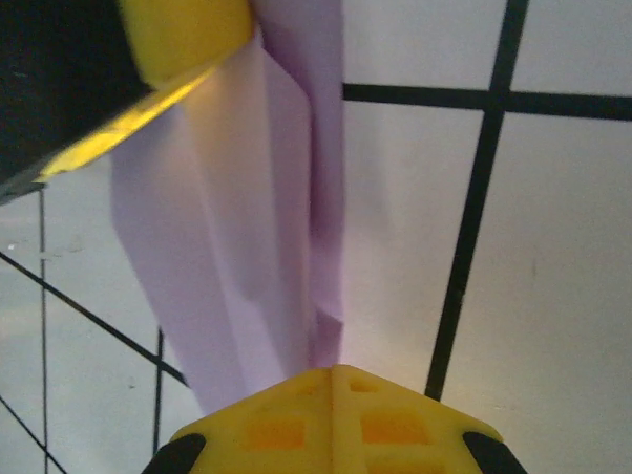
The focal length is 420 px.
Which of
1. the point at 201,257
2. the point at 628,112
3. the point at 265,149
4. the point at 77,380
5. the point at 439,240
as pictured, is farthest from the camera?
the point at 77,380

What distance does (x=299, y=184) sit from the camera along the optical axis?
106mm

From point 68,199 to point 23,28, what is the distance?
0.126 metres

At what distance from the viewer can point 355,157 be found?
97 mm

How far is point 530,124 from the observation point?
7.5 cm

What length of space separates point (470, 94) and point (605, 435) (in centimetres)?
6.8

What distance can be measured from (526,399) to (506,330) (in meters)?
0.014

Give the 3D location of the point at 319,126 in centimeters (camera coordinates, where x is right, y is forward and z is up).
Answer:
(0.1, 10.2, 2.7)

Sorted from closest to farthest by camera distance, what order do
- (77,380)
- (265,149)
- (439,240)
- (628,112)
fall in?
(628,112) < (439,240) < (265,149) < (77,380)

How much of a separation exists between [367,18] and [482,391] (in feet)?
0.277

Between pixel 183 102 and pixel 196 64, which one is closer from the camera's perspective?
pixel 196 64

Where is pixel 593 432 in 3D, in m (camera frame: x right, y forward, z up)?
(0.051, 0.074, -0.036)

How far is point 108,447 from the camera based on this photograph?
0.187 m

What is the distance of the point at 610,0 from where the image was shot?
66 millimetres

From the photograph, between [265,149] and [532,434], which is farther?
[265,149]

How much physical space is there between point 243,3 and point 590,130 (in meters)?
0.083

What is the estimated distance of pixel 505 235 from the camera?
8.0cm

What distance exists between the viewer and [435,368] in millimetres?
91

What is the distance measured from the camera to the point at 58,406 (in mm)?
216

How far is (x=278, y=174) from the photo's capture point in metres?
0.109

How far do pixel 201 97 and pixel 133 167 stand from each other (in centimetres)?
5.0

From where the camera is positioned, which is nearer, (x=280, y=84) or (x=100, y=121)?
(x=100, y=121)

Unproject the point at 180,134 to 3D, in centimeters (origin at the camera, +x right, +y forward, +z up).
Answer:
(-4.3, 13.0, 3.2)
